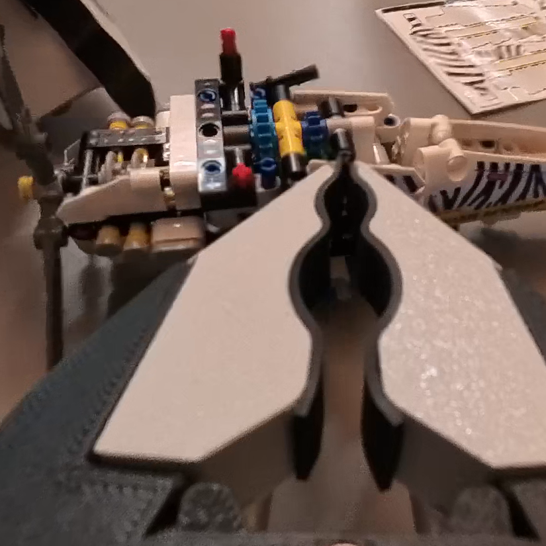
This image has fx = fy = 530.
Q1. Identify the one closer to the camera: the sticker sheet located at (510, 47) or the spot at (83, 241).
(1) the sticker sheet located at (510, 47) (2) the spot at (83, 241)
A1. 2

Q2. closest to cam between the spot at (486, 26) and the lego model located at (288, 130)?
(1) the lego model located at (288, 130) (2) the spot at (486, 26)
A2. 1

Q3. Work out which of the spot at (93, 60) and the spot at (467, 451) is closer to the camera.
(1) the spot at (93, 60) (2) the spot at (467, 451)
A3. 2

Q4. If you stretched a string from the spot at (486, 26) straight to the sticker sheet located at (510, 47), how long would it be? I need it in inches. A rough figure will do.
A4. 1 inch.

